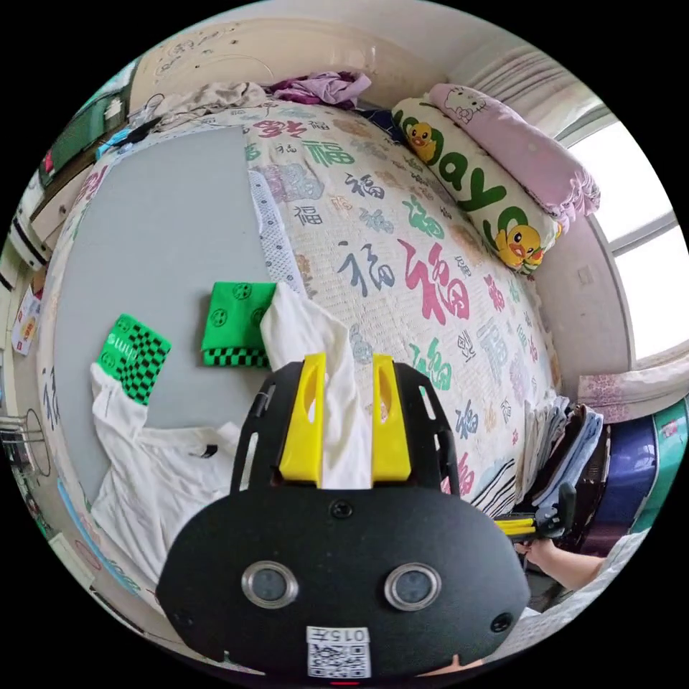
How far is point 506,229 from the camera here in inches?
19.16

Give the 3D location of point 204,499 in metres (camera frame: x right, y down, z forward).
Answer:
(-0.180, 0.187, 0.173)

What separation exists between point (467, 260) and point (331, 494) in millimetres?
673

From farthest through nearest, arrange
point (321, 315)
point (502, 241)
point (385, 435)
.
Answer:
point (502, 241) → point (321, 315) → point (385, 435)

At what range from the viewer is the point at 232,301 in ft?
0.758

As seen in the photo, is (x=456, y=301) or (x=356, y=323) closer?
(x=356, y=323)

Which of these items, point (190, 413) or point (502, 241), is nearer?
point (190, 413)

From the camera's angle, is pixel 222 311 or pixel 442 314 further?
pixel 442 314

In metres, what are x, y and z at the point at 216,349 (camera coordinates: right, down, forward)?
(-0.160, -0.002, 0.215)

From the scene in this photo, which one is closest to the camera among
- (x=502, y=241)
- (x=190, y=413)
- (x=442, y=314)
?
(x=190, y=413)

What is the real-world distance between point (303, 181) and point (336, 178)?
94 mm

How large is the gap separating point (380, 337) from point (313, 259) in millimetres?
173

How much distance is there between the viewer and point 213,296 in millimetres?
224

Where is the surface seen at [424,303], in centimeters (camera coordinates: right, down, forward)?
(15.4, -9.7, 38.1)

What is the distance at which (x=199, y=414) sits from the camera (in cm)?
19.9

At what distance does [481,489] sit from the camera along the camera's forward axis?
353mm

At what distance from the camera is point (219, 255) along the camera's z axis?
249mm

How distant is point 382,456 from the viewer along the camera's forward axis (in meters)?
0.065

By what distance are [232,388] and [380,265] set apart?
32.5 cm

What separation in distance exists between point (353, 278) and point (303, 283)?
0.292 ft

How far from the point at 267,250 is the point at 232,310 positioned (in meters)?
0.121

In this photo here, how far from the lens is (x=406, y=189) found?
19.27 inches

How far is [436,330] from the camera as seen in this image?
1.242 feet
